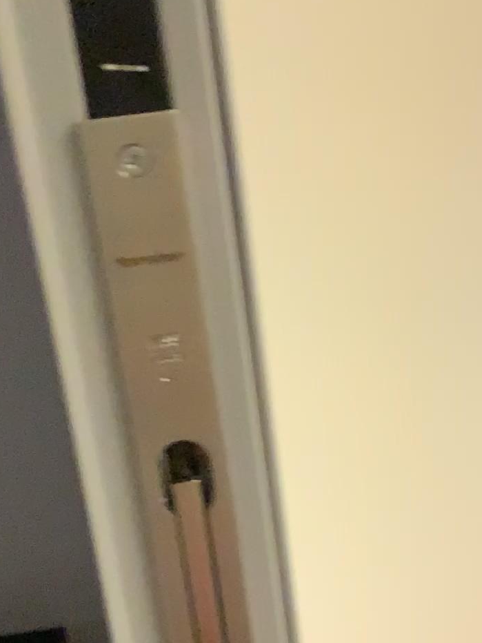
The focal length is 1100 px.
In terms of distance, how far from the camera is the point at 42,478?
1237mm

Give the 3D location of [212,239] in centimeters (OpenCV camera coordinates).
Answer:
(-1, -3, 36)

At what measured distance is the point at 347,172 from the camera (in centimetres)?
118

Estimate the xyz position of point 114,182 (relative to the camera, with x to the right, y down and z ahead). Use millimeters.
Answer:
(-38, -42, 342)

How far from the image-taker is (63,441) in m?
1.22

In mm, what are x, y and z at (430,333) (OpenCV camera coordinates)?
(214, 13, 1236)

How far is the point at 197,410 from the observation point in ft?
1.22

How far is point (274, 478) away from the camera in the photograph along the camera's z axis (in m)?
0.45

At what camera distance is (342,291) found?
47.8 inches

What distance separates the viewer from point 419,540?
1.31 metres

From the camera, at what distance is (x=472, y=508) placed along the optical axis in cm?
131

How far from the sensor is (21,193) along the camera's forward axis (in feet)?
2.52
